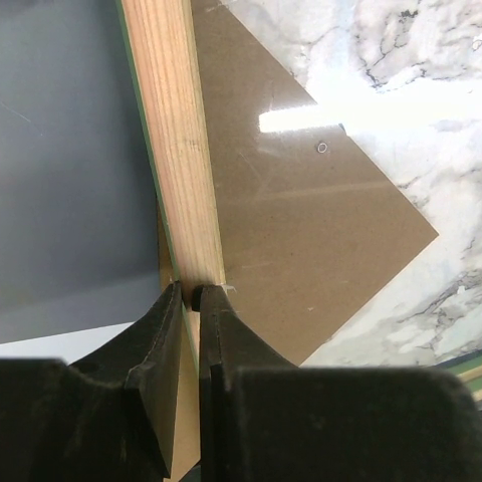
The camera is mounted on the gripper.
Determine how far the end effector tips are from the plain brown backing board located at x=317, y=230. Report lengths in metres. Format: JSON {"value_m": 0.068}
